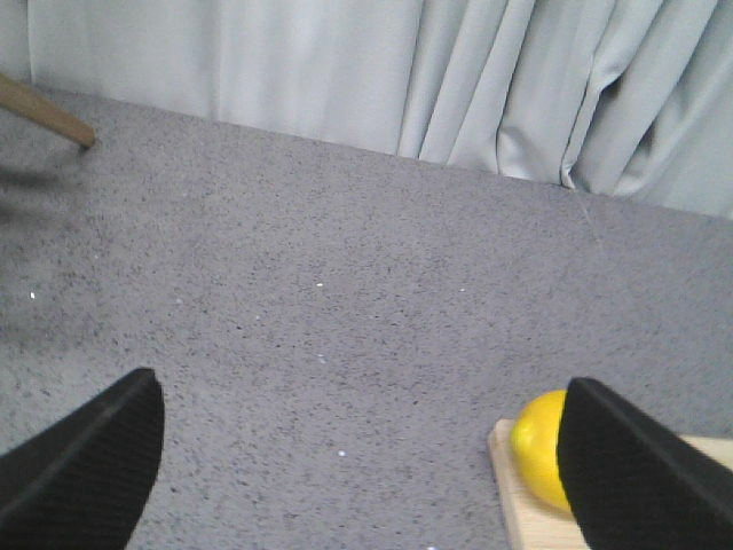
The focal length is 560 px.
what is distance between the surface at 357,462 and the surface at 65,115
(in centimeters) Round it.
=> 35cm
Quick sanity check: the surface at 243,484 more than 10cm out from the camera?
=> yes
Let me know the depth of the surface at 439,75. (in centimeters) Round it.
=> 57cm
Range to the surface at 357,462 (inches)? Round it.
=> 14in
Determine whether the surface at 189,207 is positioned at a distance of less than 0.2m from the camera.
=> no
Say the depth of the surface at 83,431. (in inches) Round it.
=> 3in
